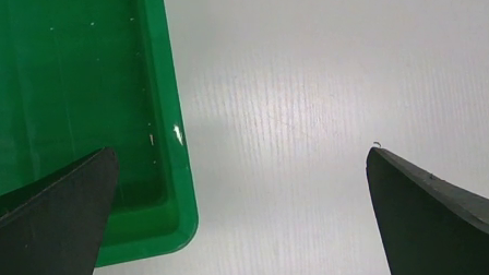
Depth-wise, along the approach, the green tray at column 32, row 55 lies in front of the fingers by 13.2 cm.
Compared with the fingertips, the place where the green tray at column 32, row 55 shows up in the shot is higher.
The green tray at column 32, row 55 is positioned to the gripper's left.
